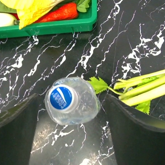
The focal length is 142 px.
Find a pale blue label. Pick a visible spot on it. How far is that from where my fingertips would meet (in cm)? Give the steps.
Where the fingertips would meet: at (72, 98), depth ≈ 14.9 cm
Pale blue label: at (61, 97), depth ≈ 14.9 cm
Forward = object depth − fingertip depth = 14.9 − 14.9 = 0.0 cm
Right of the fingertips ≈ -1.2 cm
Down from the fingertips ≈ -0.1 cm
Total distance = √(forward² + right² + down²) = √(0.0² + (-1.2)² + (-0.1)²) = 1.2 cm
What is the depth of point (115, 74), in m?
0.340
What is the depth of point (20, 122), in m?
0.096
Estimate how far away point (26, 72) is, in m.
0.389
